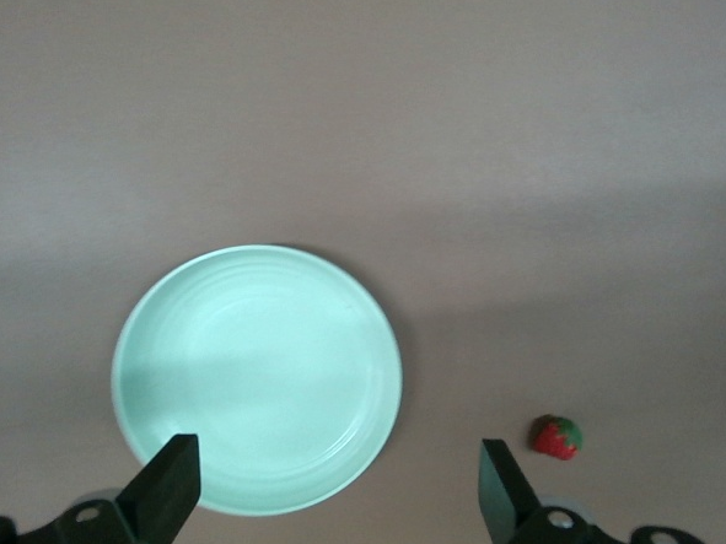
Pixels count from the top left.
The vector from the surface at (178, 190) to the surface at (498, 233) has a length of 23 centimetres.
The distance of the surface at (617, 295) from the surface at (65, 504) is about 46 centimetres.
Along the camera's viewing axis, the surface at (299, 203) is 34 centimetres out.
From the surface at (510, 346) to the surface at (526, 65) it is 21 centimetres.
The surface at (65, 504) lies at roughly 36 centimetres from the camera.
